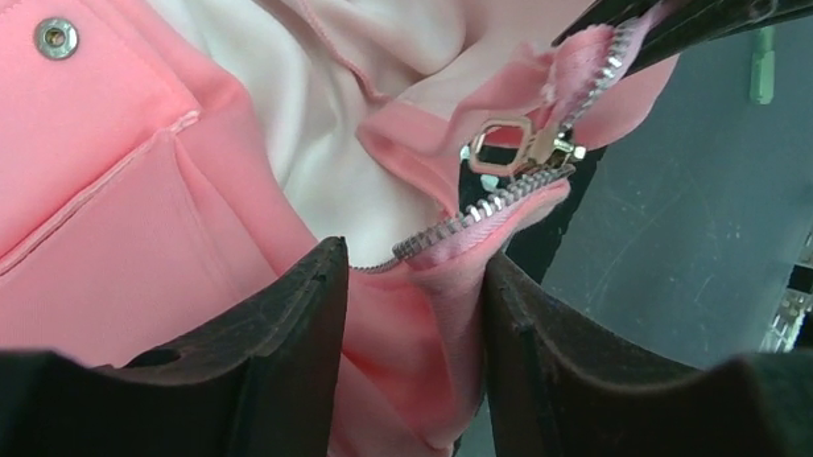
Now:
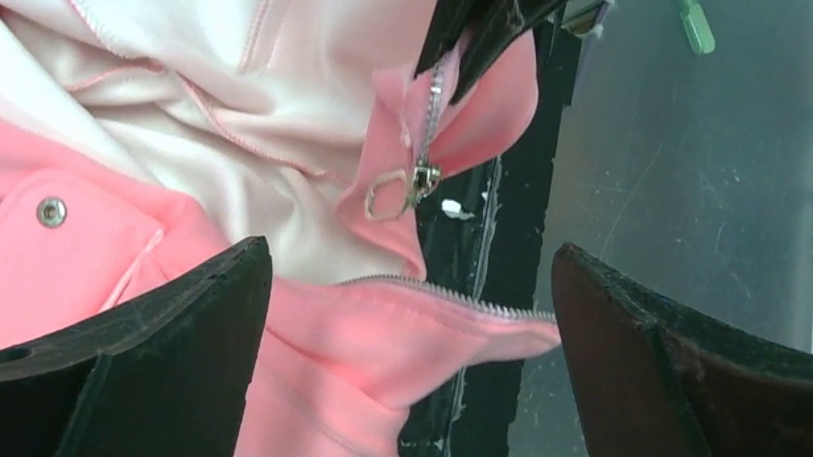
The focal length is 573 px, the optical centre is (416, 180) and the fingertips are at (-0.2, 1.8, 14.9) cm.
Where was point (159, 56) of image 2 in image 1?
out of view
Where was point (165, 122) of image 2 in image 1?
out of view
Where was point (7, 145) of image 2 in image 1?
out of view
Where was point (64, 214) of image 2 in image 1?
[73, 47]
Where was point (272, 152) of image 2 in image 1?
[344, 52]
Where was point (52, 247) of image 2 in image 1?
[44, 86]
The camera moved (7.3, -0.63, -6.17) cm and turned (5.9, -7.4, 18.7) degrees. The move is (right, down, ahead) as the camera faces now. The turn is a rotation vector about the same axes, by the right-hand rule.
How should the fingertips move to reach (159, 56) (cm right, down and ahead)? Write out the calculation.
In image 1: out of view, so can't triangulate
Estimated depth: about 29.4 cm
Right of the camera = (x - centre x) * depth / focal length = (159 - 416) * 29.4 / 573 = -13.2 cm
Down from the camera = (y - centre y) * depth / focal length = (56 - 180) * 29.4 / 573 = -6.4 cm
Offset = (right, down, depth) - fingertips = (-13.2, -6.4, 29.4) - (-0.2, 1.8, 14.9) = (-13.0, -8.2, 14.5) cm
Between the fingers? no
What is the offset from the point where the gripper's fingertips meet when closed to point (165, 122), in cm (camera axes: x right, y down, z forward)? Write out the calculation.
In image 1: out of view, so can't triangulate
Estimated depth: about 33.4 cm
Right of the camera: about -14.8 cm
Down from the camera: about -3.4 cm
Offset = (right, down, depth) - fingertips = (-14.8, -3.4, 33.4) - (-0.2, 1.8, 14.9) = (-14.6, -5.2, 18.5) cm
Between the fingers? no
